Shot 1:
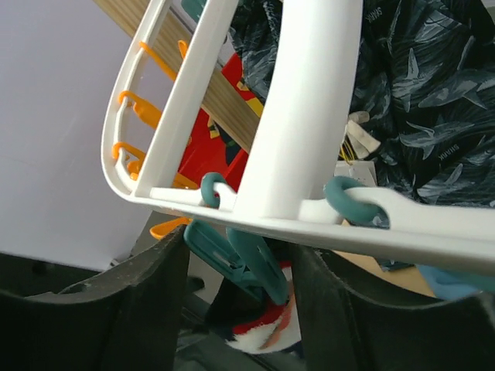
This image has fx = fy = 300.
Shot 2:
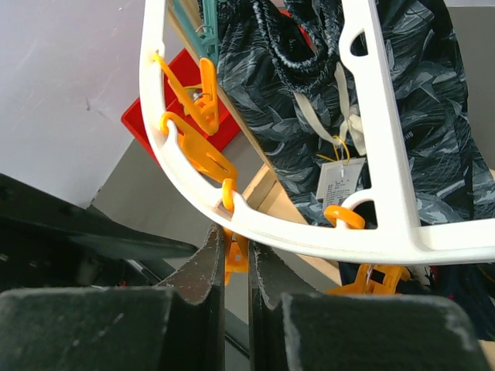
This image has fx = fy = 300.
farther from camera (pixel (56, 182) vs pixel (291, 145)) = Pixel (56, 182).
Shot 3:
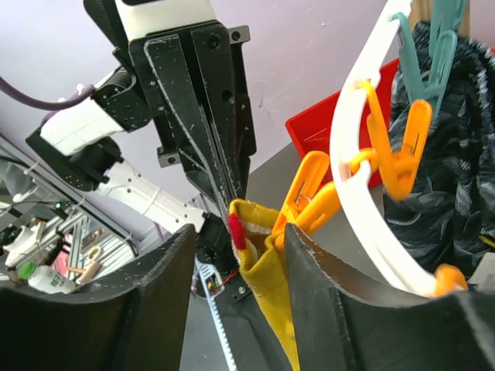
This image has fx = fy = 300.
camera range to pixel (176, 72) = 7.2 in.
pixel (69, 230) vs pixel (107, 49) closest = Pixel (107, 49).
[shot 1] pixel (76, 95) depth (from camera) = 30.4 in.
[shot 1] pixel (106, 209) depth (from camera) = 34.4 in.
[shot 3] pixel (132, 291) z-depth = 2.8 in.
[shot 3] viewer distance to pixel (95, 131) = 15.7 in.
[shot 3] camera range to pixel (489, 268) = 12.9 in.
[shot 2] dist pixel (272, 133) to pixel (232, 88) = 3.2 in.
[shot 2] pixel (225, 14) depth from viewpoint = 11.5 in.
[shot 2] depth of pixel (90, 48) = 29.4 in.
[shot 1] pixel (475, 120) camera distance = 13.3 in.
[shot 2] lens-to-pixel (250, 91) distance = 13.7 in.
